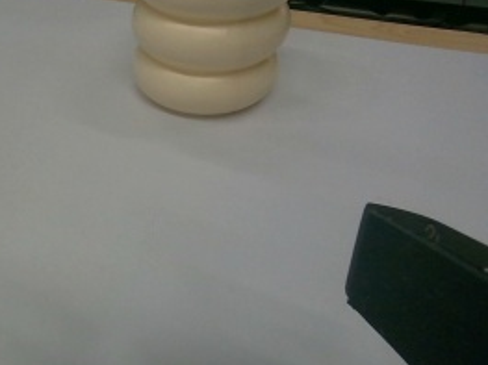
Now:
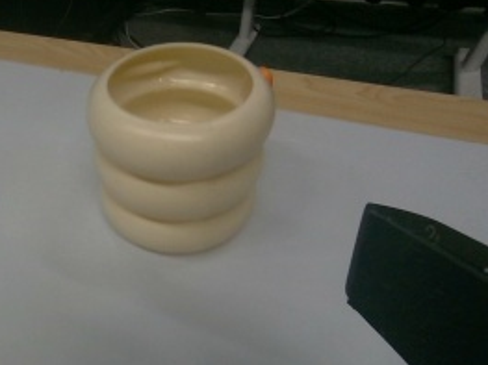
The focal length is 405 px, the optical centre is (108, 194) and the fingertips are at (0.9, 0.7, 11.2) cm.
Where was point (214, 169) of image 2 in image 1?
[245, 8]
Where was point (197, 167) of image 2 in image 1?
[228, 3]
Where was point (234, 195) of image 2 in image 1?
[260, 49]
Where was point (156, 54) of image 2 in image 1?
out of view
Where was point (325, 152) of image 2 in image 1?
[342, 57]
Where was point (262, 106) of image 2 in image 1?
out of view
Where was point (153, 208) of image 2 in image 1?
[183, 56]
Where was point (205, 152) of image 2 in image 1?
out of view
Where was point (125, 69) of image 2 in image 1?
out of view
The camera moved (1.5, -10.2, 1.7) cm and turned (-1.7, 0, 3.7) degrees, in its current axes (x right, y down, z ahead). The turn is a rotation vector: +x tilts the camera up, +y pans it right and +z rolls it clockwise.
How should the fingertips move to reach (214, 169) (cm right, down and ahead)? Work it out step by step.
In image 1: (245, 8)
Lens distortion: small
With the camera's turn undone = (245, 8) rotated by (1.7, 0, -3.7) degrees = (234, -15)
Parallax in y = -15 - 169 = -184 px
Pixels from centre = -15 - 194 = -209 px
Depth = (focal length * move down - pixels from centre * move ahead) / parallax = (405 * (-10.2) - (-209) * 1.7) / (-184) = (-4131 - (-355.3)) / (-184) = -3775.7 / (-184) = 20.5 cm
Right of the camera = (x - centre x) * depth / focal length = (214 - 108) * 20.5 / 405 = 5.4 cm
Down from the camera = (y - centre y) * depth / focal length = (169 - 194) * 20.5 / 405 = -1.3 cm
From the fingertips = (right, down, depth) - fingertips = (5.4, -1.3, 20.5) - (0.9, 0.7, 11.2) = (4.5, -2.0, 9.3) cm
Between the fingers? no
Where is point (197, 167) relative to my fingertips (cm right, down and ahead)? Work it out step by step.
In image 1: (228, 3)
Lens distortion: small
With the camera's turn undone = (228, 3) rotated by (1.7, 0, -3.7) degrees = (217, -19)
Parallax in y = -19 - 167 = -186 px
Pixels from centre = -19 - 194 = -213 px
Depth = (focal length * move down - pixels from centre * move ahead) / parallax = (405 * (-10.2) - (-213) * 1.7) / (-186) = (-4131 - (-362.1)) / (-186) = -3768.9 / (-186) = 20.3 cm
Right of the camera = (x - centre x) * depth / focal length = (197 - 108) * 20.3 / 405 = 4.5 cm
Down from the camera = (y - centre y) * depth / focal length = (167 - 194) * 20.3 / 405 = -1.4 cm
From the fingertips = (right, down, depth) - fingertips = (4.5, -1.4, 20.3) - (0.9, 0.7, 11.2) = (3.6, -2.1, 9.1) cm
Between the fingers? no
